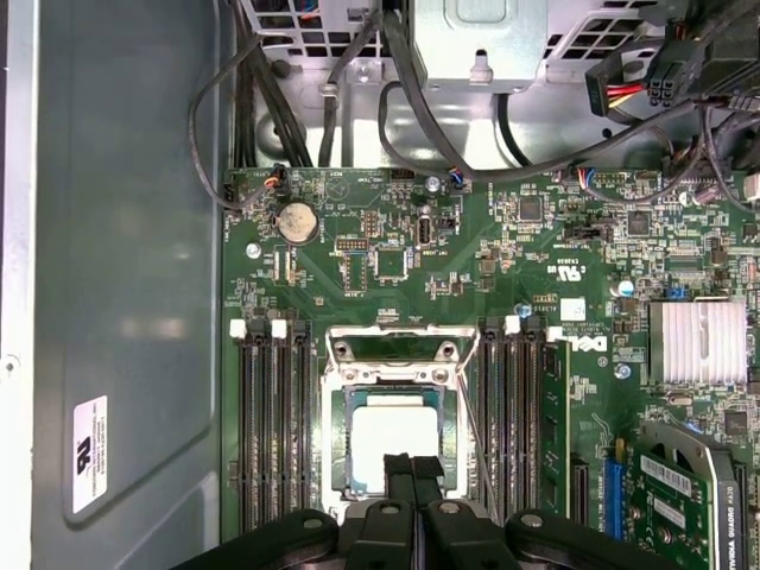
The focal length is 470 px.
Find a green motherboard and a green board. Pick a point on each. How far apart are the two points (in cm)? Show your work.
Green motherboard: pixel (555, 273), depth ≈ 24.8 cm
Green board: pixel (537, 244), depth ≈ 24.8 cm
Difference across the image ≈ 1.8 cm
Depth difference = 24.8 − 24.8 = 0.0 cm
Total distance = √(difference across the image² + depth difference²) = √(1.8² + 0.0²) = 1.8 cm
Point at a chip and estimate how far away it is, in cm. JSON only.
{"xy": [529, 202], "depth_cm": 24.8}
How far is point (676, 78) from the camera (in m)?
0.16
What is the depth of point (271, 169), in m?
0.25
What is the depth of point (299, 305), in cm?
24.6
